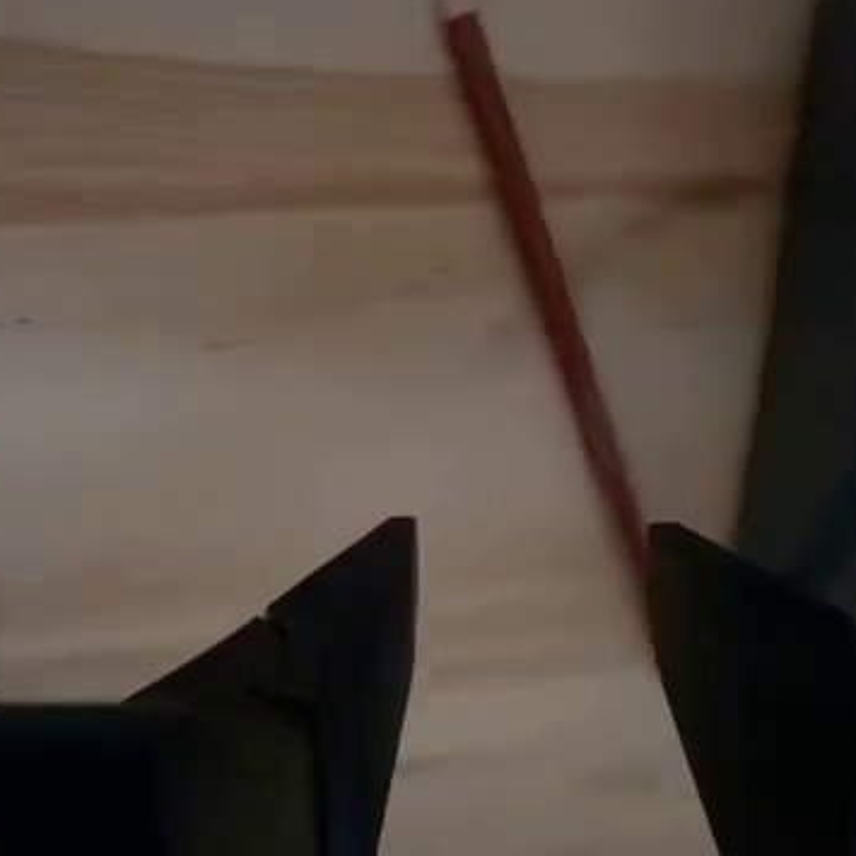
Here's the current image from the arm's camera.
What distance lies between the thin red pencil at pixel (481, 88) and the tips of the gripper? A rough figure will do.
My estimate: 4 inches.

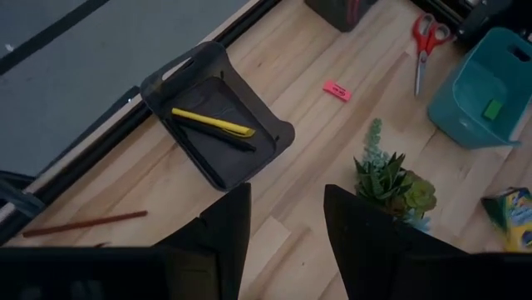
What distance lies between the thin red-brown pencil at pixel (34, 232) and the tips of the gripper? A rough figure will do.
My estimate: 17 inches.

